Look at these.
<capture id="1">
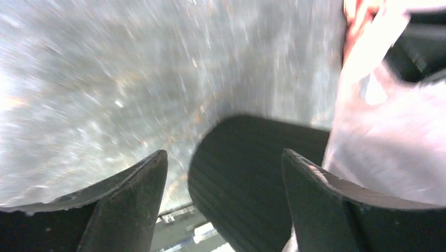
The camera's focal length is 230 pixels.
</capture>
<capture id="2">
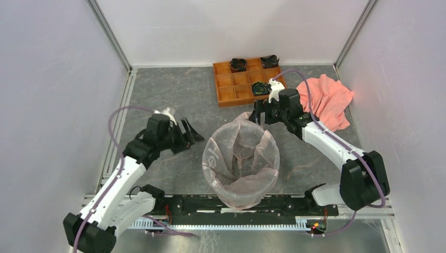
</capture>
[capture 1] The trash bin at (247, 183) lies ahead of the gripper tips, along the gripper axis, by 0.03 metres.
